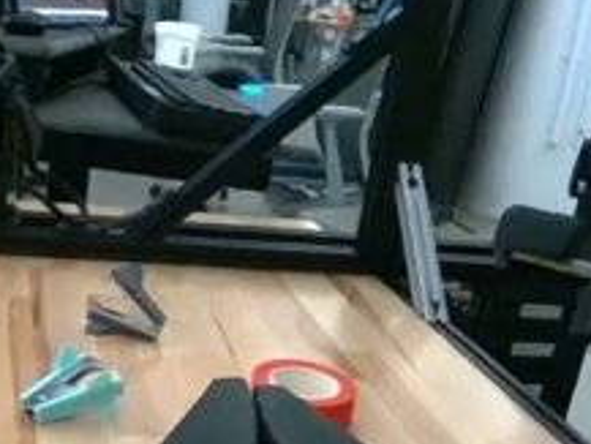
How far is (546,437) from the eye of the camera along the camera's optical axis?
0.570 meters

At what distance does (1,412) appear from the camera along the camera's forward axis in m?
0.479

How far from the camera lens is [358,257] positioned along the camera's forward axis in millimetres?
834

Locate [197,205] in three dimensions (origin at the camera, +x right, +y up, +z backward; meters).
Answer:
(-0.090, 0.014, -0.793)

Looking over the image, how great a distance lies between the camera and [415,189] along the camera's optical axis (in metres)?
0.806

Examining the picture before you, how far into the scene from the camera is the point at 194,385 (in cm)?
55.0

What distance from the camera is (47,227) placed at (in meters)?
0.757

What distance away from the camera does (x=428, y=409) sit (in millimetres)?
571

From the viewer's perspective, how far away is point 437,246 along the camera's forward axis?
0.861 metres

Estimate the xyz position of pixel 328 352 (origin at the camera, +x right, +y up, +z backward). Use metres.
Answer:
(0.021, -0.092, -0.627)

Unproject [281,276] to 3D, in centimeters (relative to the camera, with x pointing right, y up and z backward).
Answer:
(-1.4, -4.8, -77.5)

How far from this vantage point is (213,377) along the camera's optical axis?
0.567 m
